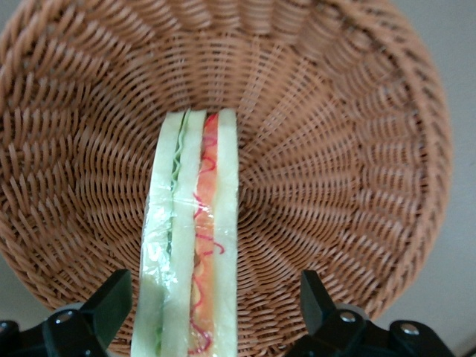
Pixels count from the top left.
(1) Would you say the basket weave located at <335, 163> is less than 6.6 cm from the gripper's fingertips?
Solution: No.
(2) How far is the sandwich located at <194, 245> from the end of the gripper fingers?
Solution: 2.6 cm.
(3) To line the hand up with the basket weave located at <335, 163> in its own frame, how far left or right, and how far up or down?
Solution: Right: 8.4 cm and up: 5.7 cm.
